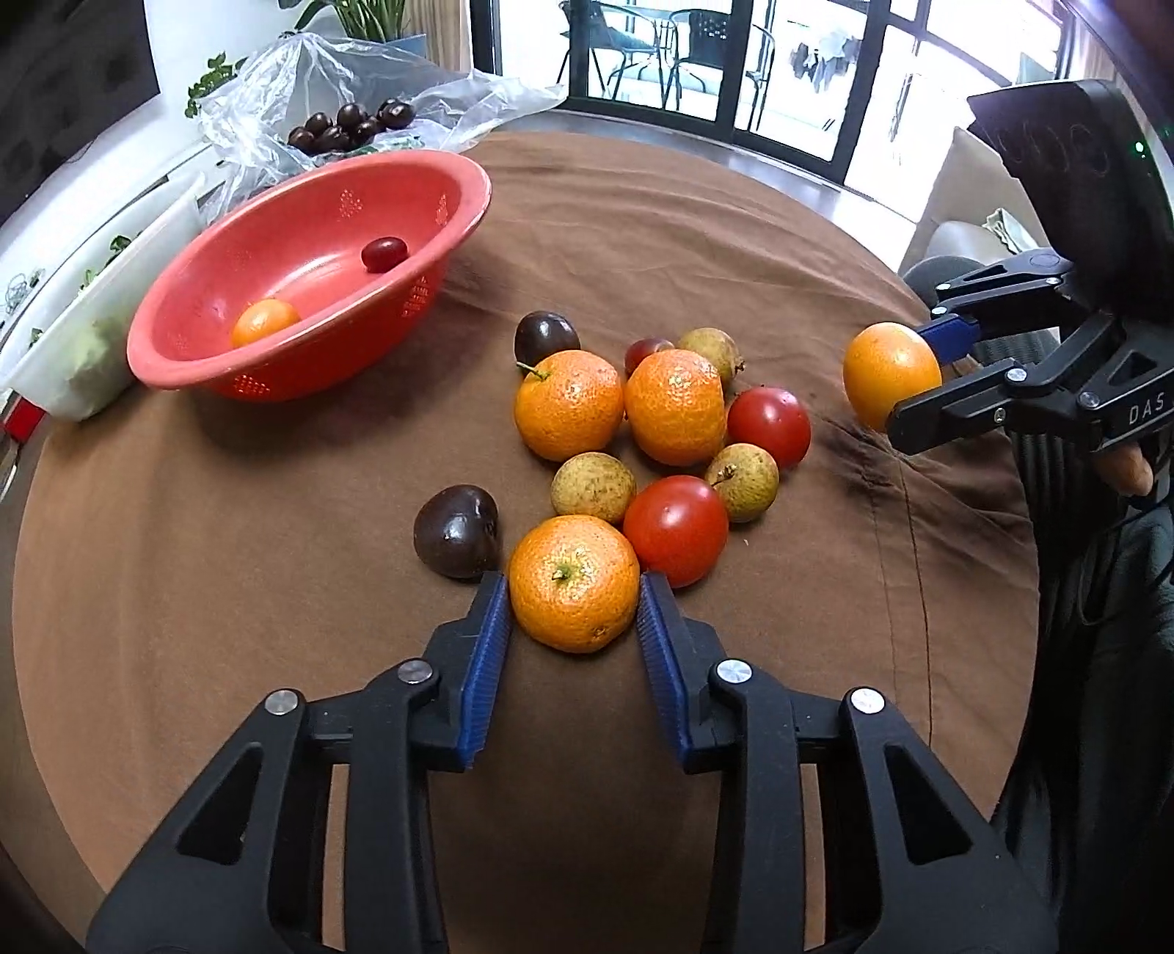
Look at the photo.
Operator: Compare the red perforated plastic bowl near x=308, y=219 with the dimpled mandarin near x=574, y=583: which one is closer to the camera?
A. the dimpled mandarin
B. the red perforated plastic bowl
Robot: A. the dimpled mandarin
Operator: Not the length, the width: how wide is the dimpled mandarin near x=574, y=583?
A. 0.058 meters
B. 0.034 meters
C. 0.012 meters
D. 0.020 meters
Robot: B. 0.034 meters
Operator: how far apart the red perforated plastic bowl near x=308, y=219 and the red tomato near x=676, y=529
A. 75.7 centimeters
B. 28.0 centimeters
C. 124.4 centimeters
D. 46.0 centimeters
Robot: B. 28.0 centimeters
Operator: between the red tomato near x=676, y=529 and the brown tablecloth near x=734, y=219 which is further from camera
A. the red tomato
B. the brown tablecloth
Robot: B. the brown tablecloth
